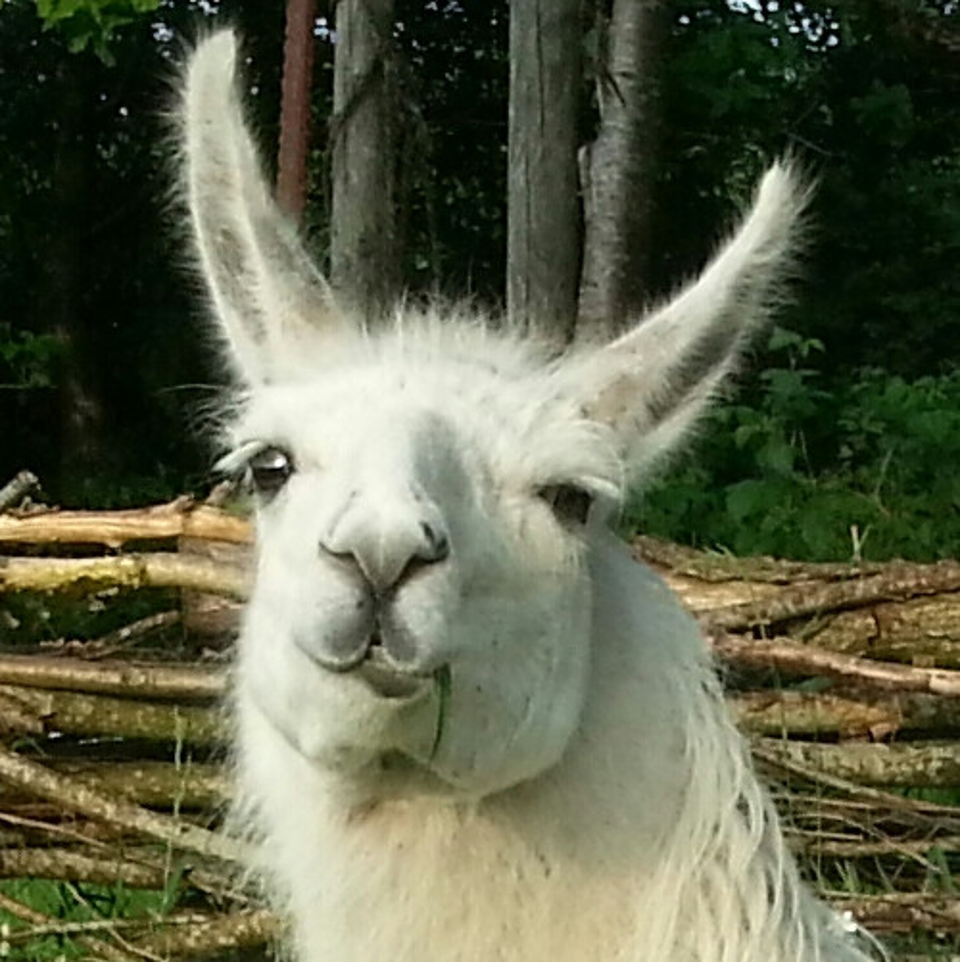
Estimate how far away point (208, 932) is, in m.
4.355
